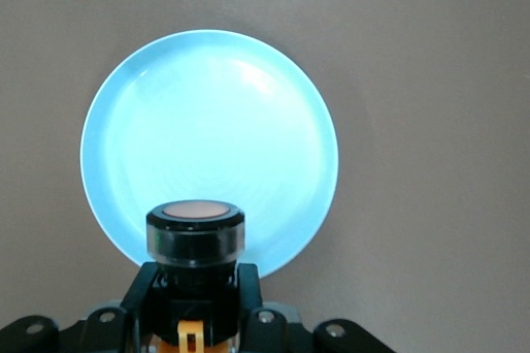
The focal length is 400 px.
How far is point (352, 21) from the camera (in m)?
0.290
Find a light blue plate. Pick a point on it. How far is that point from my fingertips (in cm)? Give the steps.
Where the fingertips would meet: pixel (197, 300), depth ~ 16.4 cm
Light blue plate: pixel (206, 116), depth ~ 29.9 cm
Forward = object depth - fingertip depth = 29.9 - 16.4 = 13.5 cm
Right of the fingertips ~ -0.2 cm
Down from the fingertips ~ -8.7 cm
Straight-line distance = sqrt(forward**2 + right**2 + down**2) = sqrt(13.5**2 + (-0.2)**2 + (-8.7)**2) = 16.1 cm
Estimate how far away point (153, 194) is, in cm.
30.7
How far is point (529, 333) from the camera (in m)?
0.300
